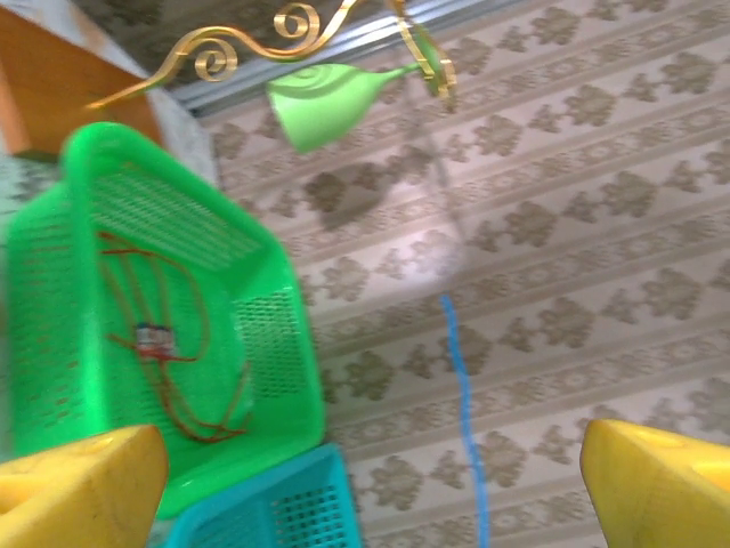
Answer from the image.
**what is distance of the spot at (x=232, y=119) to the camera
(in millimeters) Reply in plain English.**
The distance from the camera to the spot at (x=232, y=119) is 744mm.

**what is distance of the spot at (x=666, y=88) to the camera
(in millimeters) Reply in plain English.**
The distance from the camera to the spot at (x=666, y=88) is 613mm.

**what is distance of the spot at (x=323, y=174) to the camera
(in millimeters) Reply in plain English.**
The distance from the camera to the spot at (x=323, y=174) is 691mm.

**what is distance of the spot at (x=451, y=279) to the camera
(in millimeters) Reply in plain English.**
The distance from the camera to the spot at (x=451, y=279) is 619mm.

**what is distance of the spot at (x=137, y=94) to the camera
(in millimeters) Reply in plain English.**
The distance from the camera to the spot at (x=137, y=94) is 431mm.

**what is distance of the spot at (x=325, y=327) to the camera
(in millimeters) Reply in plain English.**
The distance from the camera to the spot at (x=325, y=327) is 641mm.

